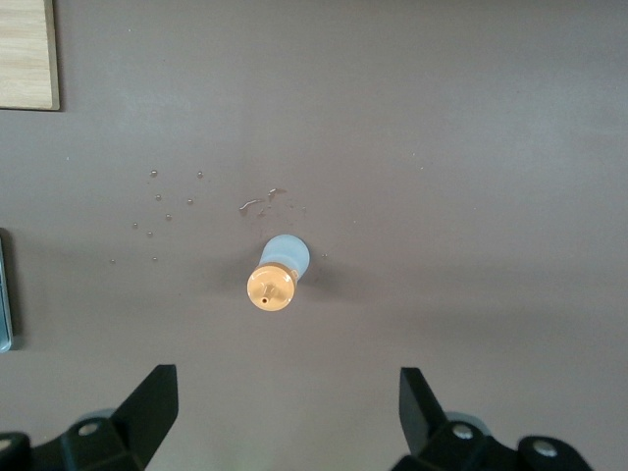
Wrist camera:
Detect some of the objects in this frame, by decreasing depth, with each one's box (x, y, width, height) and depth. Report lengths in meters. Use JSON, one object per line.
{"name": "light wooden board", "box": [0, 0, 60, 110], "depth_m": 0.530}
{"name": "blue bottle", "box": [247, 235, 63, 76], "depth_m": 0.462}

